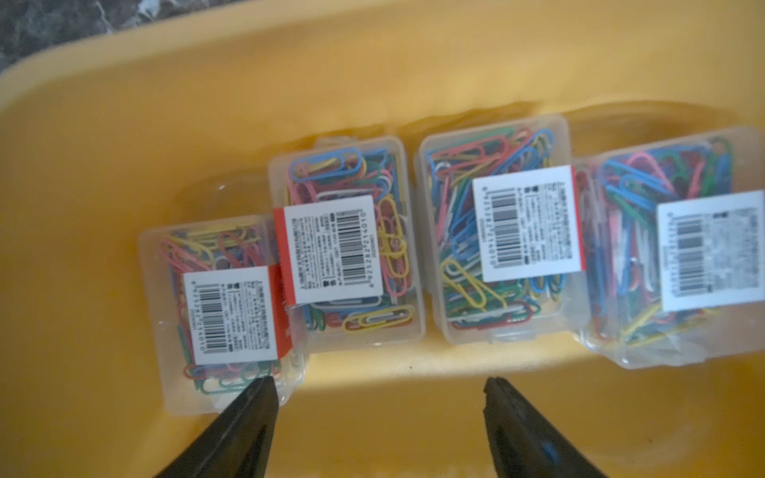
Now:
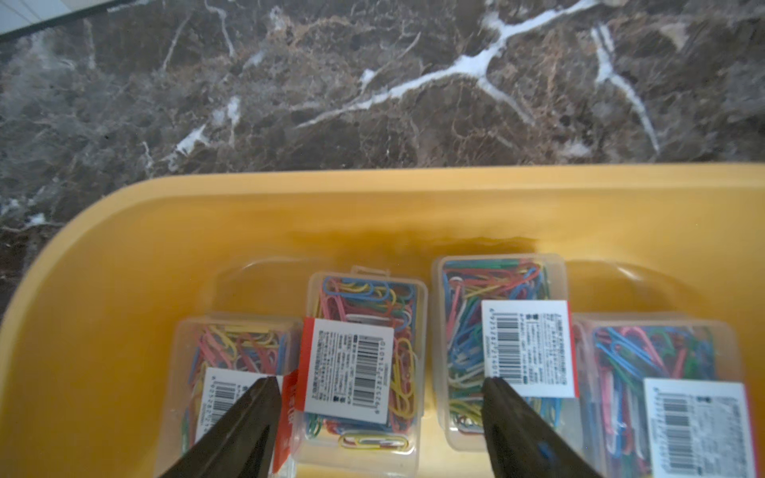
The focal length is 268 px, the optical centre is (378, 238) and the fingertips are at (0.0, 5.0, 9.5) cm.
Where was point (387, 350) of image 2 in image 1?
[369, 221]
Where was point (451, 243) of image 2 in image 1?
[438, 124]
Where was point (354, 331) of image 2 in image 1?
[330, 210]
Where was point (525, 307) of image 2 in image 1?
[523, 180]
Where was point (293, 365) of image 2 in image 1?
[275, 257]
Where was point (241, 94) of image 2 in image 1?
out of view
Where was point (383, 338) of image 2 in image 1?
[362, 209]
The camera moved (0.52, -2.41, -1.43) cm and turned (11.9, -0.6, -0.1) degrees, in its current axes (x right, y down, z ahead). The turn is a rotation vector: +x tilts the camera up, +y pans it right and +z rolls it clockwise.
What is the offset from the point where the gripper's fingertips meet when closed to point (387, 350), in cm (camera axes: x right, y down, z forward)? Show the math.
In image 1: (369, 221)
Lens distortion: small, but non-square pixels can throw off triangulation
Depth by eye ≈ 10.3 cm
Right of the camera ≈ 0.3 cm
Down from the camera ≈ 4.0 cm
Offset = (right, down, depth) - fingertips = (0.3, 4.0, 10.3) - (0.0, 5.0, 9.5) = (0.3, -1.0, 0.8) cm
If I closed now, would that point be between the fingertips? maybe
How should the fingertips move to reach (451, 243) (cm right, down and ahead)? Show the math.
In image 1: (438, 124)
Lens distortion: small
With the camera's turn undone = (438, 124) rotated by (-11.9, 0.6, 0.1) degrees = (437, 185)
Parallax in y = 185 - 243 = -58 px
Pixels from centre = 185 - 238 = -53 px
Depth = (focal length * move down - pixels from centre * move ahead) / parallax = (268 * (-2.41) - (-53) * (-1.43)) / (-58) = (-645.88 - 75.79) / (-58) = -721.67 / (-58) = 12.4 cm
Right of the camera = (x - centre x) * depth / focal length = (451 - 378) * 12.4 / 268 = 3.4 cm
Down from the camera = (y - centre y) * depth / focal length = (243 - 238) * 12.4 / 268 = 0.2 cm
Offset = (right, down, depth) - fingertips = (3.4, 0.2, 12.4) - (0.0, 5.0, 9.5) = (3.4, -4.8, 2.9) cm
If I closed now, would that point be between the fingertips? no
